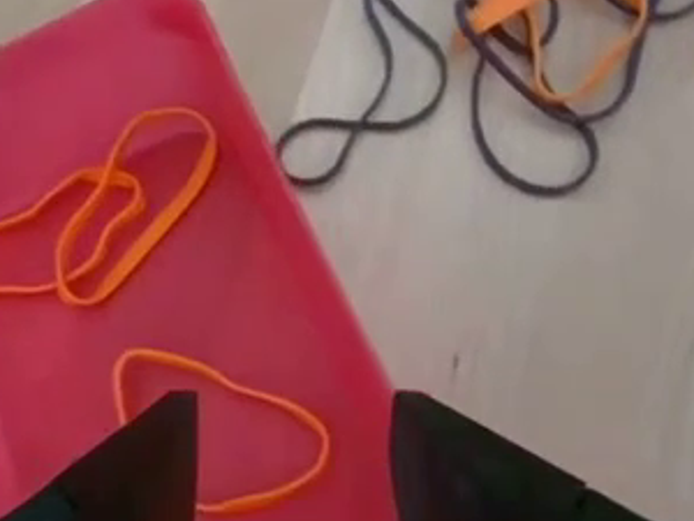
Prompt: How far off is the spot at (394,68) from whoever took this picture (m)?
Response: Its depth is about 0.269 m.

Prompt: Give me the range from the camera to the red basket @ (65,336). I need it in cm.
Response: It's roughly 23.8 cm from the lens.

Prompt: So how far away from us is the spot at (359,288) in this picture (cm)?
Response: 24.5 cm or so.

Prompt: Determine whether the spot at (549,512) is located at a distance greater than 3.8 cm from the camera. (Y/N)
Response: Y

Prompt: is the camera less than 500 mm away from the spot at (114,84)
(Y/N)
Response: Y

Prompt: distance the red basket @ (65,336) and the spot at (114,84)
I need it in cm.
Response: They're about 8.4 cm apart.

